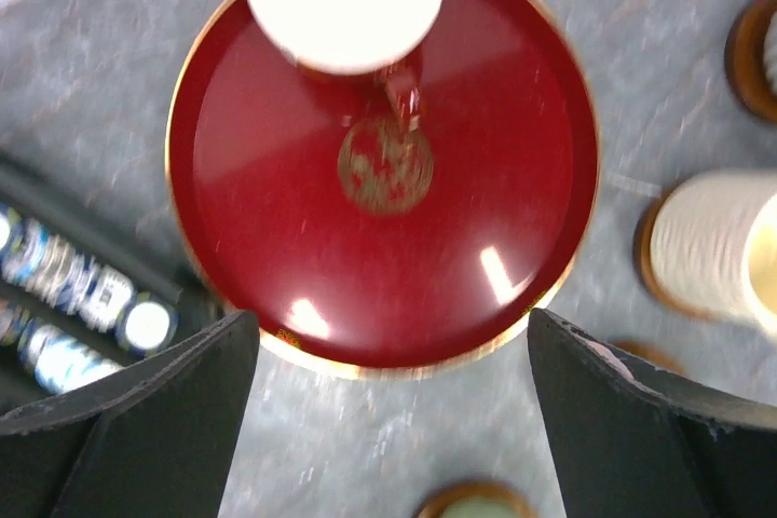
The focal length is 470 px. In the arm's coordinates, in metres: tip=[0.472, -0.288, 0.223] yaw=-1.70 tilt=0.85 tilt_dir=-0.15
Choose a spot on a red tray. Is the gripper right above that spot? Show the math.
Red tray: at (391, 263)
Where the gripper would land: (389, 275)
Gap right in the picture ≈ 0.002 m
Gap up in the picture ≈ 0.008 m
Picture right, in the arm's axes = (cos(yaw), sin(yaw)) = (cos(-1.70), sin(-1.70)) = (-0.129, -0.992)
Picture up, in the arm's axes = (-sin(yaw), cos(yaw)) = (0.992, -0.129)
Move = gap right × picture right + gap up × picture up = 0.002 × (-0.129, -0.992) + 0.008 × (0.992, -0.129) = (0.008, -0.003) m
Goal = tip + move = (0.472, -0.288) + (0.008, -0.003) = (0.480, -0.291) m
Distance to move = √(0.008² + (-0.003)²) = 0.009 m
Lined up (within 0.02 m)? 0.009 < 0.02, so yes
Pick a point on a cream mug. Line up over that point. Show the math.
Cream mug: at (750, 226)
Where the gripper would land: (389, 275)
Gap right in the picture ≈ 0.205 m
Gap up in the picture ≈ 0.032 m
Picture right, in the arm's axes = (cos(yaw), sin(yaw)) = (cos(-1.70), sin(-1.70)) = (-0.129, -0.992)
Picture up, in the arm's axes = (-sin(yaw), cos(yaw)) = (0.992, -0.129)
Move = gap right × picture right + gap up × picture up = 0.205 × (-0.129, -0.992) + 0.032 × (0.992, -0.129) = (0.005, -0.207) m
Goal = tip + move = (0.472, -0.288) + (0.005, -0.207) = (0.477, -0.495) m
Distance to move = √(0.005² + (-0.207)²) = 0.207 m
Lined up before moving (within 0.02 m)? 0.207 ≥ 0.02, so no
